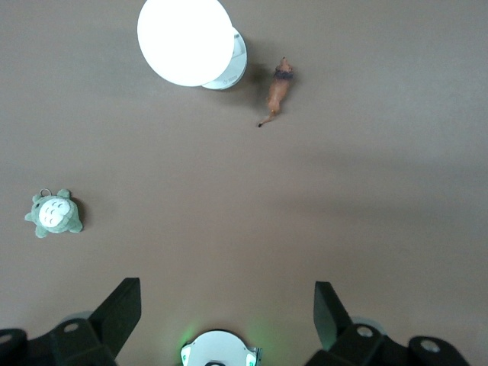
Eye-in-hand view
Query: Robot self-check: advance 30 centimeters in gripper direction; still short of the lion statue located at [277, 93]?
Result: Yes.
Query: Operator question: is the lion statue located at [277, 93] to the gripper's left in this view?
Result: No.
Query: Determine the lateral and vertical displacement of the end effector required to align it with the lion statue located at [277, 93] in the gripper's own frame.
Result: 6.6 centimeters to the right; 19.6 centimeters up.
